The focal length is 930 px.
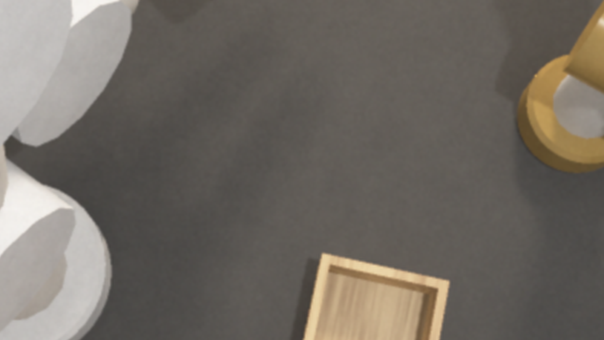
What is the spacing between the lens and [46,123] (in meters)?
0.536

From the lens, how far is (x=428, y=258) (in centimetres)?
71.3

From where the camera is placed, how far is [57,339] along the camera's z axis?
0.650 m

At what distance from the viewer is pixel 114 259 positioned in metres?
0.702

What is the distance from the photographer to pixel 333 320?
2.278 ft

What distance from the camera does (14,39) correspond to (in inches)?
13.32
